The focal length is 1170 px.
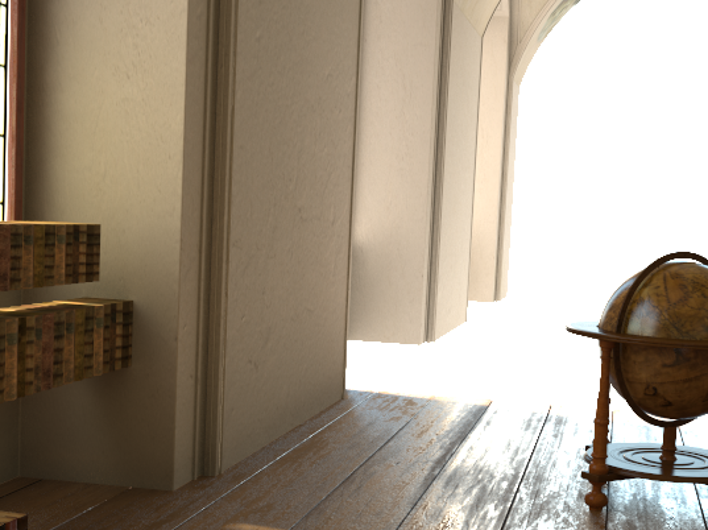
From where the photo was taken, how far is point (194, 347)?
6604 mm

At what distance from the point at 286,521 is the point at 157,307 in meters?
1.38

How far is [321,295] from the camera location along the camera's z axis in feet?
29.3

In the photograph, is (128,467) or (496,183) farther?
(496,183)

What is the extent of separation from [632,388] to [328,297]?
332 centimetres

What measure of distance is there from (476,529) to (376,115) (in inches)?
348

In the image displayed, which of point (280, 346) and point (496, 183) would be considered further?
point (496, 183)

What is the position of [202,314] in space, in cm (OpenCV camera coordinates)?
(-86, 28, 670)

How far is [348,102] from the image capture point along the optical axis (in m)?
9.46

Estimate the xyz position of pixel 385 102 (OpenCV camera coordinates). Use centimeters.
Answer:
(38, -193, 1405)

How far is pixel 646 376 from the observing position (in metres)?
6.26

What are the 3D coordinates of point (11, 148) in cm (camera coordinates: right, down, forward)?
(-179, -60, 629)

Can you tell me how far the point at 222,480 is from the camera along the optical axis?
668cm

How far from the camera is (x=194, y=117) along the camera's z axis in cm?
643

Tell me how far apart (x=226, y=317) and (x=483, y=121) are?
1545 cm

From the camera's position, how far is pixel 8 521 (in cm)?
439

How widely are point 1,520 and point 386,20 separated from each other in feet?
34.4

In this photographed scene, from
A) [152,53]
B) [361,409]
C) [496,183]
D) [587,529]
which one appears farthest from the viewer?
[496,183]

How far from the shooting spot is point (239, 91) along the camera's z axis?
270 inches

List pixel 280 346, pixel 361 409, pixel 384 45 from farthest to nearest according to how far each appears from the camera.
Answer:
1. pixel 384 45
2. pixel 361 409
3. pixel 280 346

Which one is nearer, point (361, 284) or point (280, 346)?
point (280, 346)

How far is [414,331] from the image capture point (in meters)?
14.1

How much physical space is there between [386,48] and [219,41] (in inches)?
298
